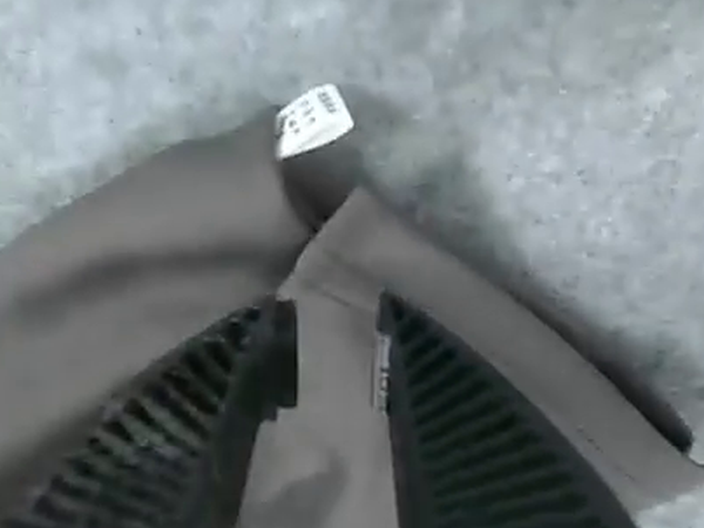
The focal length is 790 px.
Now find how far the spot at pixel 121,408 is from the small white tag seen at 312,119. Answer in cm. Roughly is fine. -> 7 centimeters
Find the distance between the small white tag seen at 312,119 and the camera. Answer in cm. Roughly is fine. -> 15 centimeters
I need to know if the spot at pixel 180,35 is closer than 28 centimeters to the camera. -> yep
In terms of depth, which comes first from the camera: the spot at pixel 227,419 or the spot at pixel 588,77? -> the spot at pixel 227,419
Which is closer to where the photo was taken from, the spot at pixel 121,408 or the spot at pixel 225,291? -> the spot at pixel 121,408
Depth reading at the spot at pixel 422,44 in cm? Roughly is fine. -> 14 centimeters
